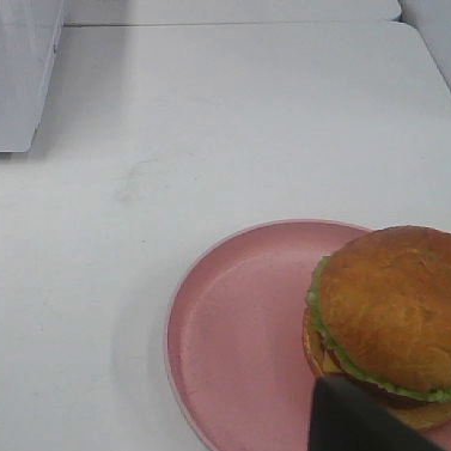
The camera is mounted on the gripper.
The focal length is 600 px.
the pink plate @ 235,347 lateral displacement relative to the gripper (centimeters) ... 6.9 to the right
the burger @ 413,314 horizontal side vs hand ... right
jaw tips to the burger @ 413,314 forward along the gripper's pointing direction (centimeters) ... 16.6
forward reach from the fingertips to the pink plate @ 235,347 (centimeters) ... 24.8
